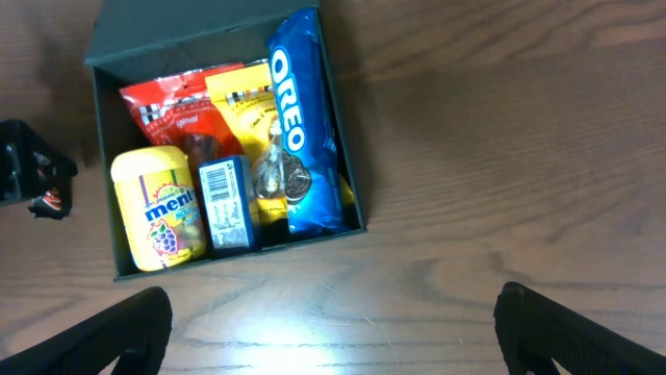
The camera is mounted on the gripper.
Of the two, the point at (554, 349) and the point at (611, 190), which one is farther back? Answer: The point at (611, 190) lies farther out.
Of the two, the point at (539, 333) and the point at (488, 103), which one is farther back? Answer: The point at (488, 103) lies farther out.
Of the two, the point at (459, 15) and the point at (227, 21), which one is farther back? Answer: The point at (459, 15) lies farther out.
Checking: how far is the point at (402, 82) from my camera right now, in centimeters? Round it. Answer: I'd estimate 33 cm.
What's the as-the-crow-flies distance from the point at (459, 15) to the point at (488, 103), in centimeters? Round it. Answer: approx 9 cm
How much distance lies between the point at (402, 82) and the point at (539, 333), point to point, in centimeters? Round it. Answer: About 29 cm, straight-line.
